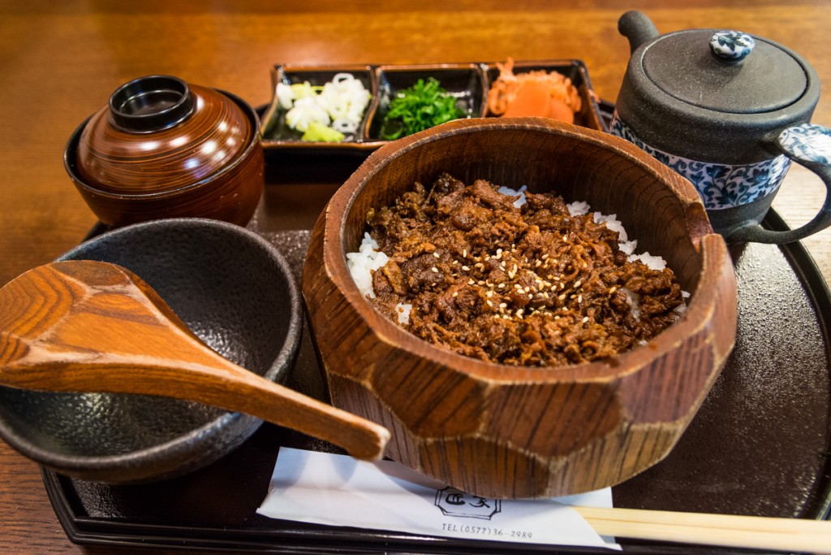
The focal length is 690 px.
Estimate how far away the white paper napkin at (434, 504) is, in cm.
31.5
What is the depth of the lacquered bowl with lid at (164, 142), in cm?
40.5
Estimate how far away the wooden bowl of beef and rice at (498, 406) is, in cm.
32.0
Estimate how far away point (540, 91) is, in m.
0.55
